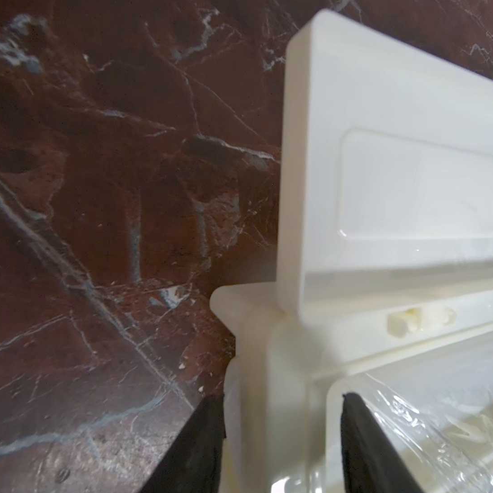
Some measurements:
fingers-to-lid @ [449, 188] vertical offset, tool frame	Up by 5.5 cm
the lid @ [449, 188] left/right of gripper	Right
